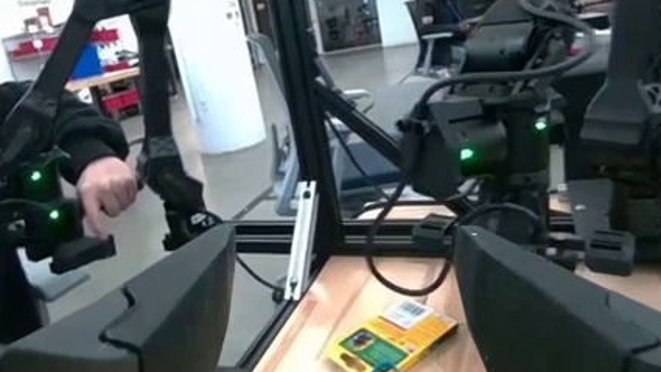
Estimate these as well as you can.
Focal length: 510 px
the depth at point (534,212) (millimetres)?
Around 440 mm.
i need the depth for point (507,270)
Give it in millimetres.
Approximately 86 mm.
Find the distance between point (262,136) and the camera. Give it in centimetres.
I'd estimate 450.3 cm.
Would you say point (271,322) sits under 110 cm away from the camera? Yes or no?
Yes
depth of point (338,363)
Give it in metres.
It's roughly 0.467 m from the lens.
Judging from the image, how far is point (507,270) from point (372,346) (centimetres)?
The distance is about 41.5 cm.
